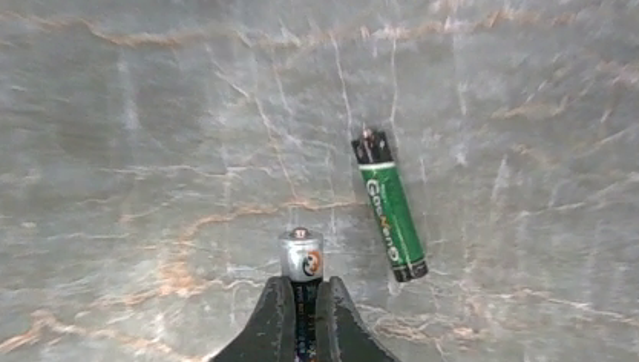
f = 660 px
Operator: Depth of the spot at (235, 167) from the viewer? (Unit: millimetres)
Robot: Roughly 195 millimetres.
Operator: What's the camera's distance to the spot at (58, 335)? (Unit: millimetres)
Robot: Roughly 203 millimetres.
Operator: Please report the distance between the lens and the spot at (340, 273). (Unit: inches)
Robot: Roughly 7.7 inches.
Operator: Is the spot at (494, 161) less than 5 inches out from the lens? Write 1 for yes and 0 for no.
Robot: 0
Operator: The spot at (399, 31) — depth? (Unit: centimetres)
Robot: Roughly 18.9 centimetres.
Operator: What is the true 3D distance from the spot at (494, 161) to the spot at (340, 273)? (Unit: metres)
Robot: Roughly 0.055 metres.
